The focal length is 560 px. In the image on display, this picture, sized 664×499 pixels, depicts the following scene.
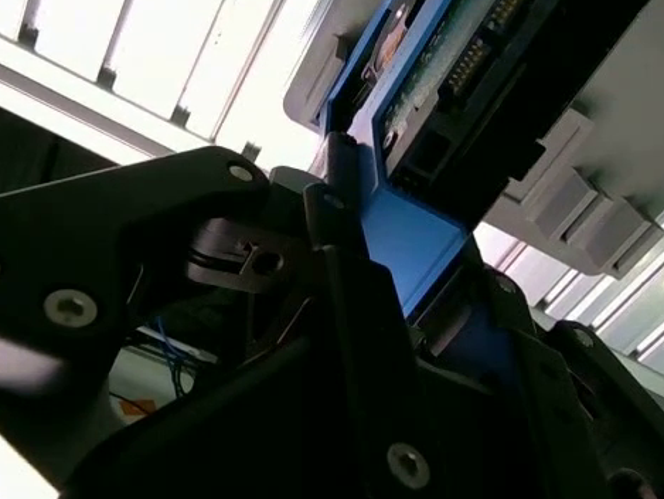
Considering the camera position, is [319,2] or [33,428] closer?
[33,428]

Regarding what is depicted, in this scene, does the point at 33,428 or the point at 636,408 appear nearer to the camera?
the point at 33,428

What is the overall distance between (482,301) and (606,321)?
0.901 ft

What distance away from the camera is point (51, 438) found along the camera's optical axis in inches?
2.61

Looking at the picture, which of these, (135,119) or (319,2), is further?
(135,119)

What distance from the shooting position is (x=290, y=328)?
0.096 metres

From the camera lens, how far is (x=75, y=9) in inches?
10.36

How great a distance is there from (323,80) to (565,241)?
14.8 cm

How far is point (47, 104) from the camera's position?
0.943 feet

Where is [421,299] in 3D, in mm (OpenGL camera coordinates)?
(22, -12, -135)

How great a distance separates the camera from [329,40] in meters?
0.256

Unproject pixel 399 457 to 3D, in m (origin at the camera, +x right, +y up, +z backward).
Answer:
(0.008, -0.024, -0.066)

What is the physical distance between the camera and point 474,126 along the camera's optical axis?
119 millimetres

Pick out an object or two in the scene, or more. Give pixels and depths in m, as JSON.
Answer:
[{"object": "blue rail", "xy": [421, 245], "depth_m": 0.130}]

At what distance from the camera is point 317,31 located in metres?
0.258

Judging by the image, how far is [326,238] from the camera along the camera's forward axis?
0.101m

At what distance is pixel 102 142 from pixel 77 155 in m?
1.008

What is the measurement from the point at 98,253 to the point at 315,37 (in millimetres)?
208
